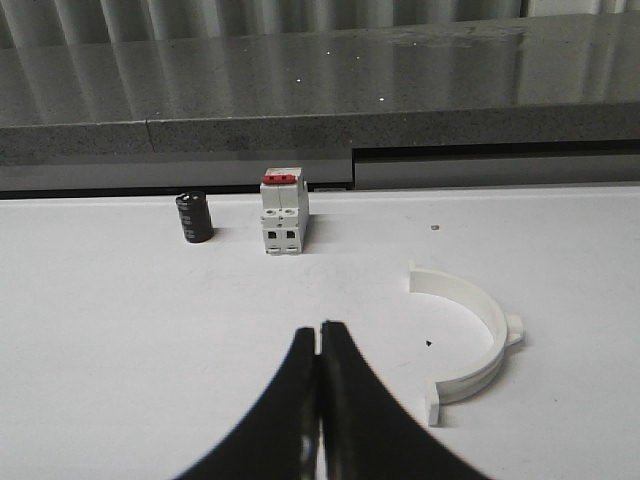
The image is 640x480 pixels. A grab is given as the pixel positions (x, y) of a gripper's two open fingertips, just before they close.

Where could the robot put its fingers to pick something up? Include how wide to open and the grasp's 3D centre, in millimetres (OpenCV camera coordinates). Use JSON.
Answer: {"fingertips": [[476, 335], [536, 336]], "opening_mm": 40, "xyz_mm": [135, 76, 352]}

